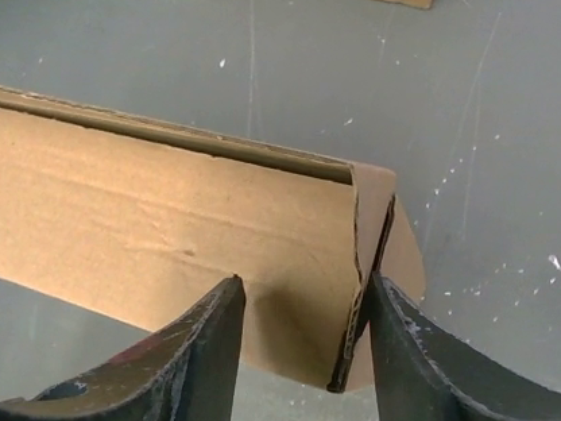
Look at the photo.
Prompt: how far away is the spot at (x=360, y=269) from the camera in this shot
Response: I'd say 149 mm.

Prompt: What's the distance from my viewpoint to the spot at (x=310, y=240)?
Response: Depth: 154 mm.

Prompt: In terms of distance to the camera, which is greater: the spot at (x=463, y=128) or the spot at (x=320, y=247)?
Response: The spot at (x=463, y=128) is farther.

